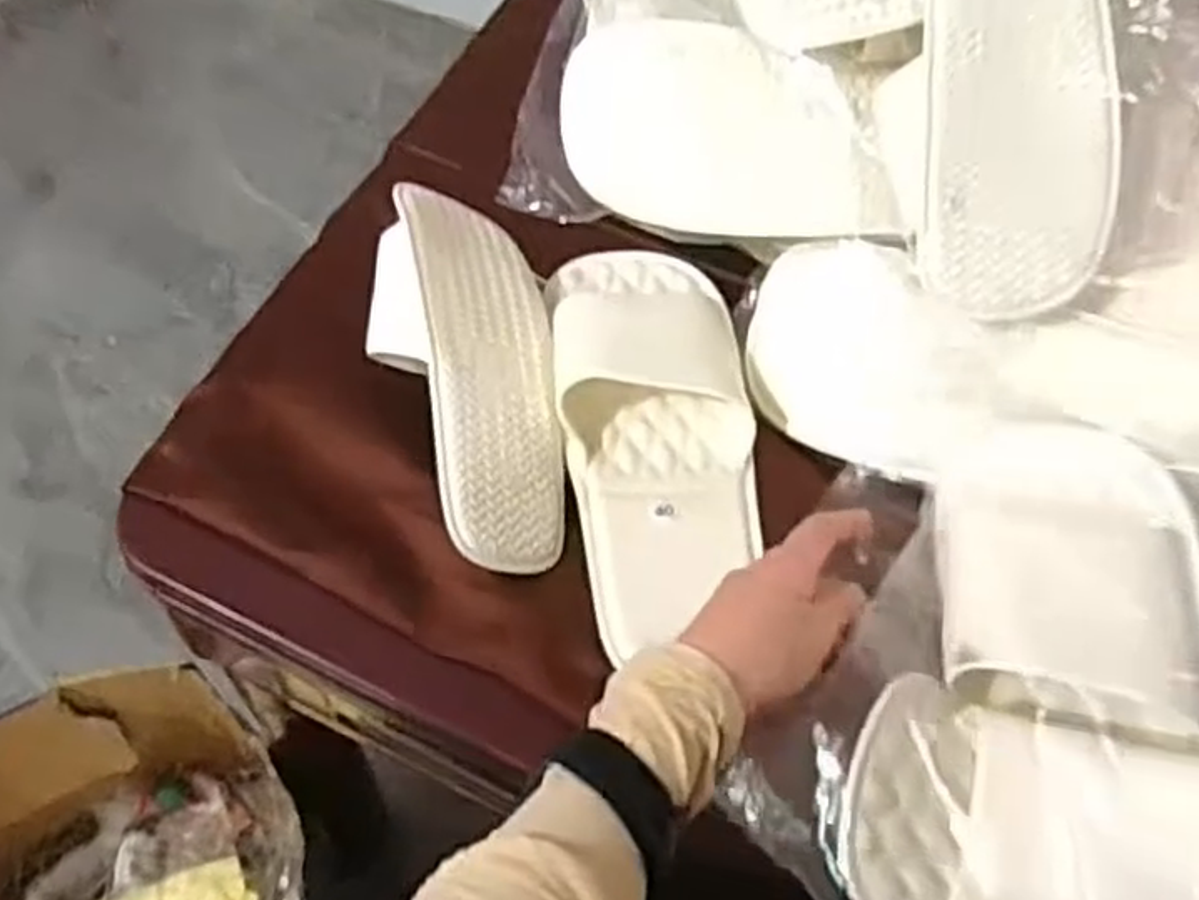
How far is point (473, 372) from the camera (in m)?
0.561
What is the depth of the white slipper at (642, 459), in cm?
59.4
